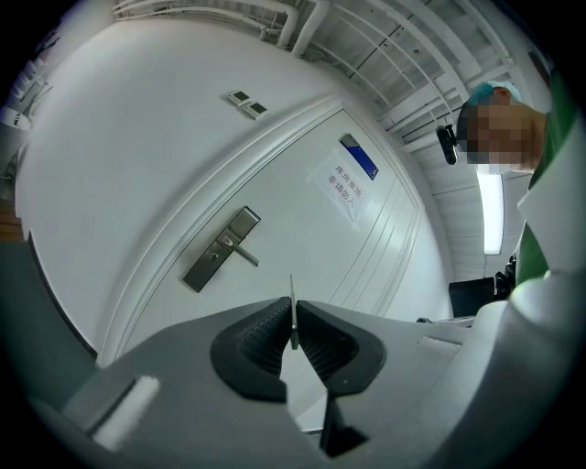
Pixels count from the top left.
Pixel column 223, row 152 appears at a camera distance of 12.8 inches.
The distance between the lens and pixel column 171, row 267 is 10.7 inches.
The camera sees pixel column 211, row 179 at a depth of 12.4 inches.
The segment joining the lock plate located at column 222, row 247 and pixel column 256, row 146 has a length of 11.5 inches.
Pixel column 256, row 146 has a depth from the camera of 13.7 inches.
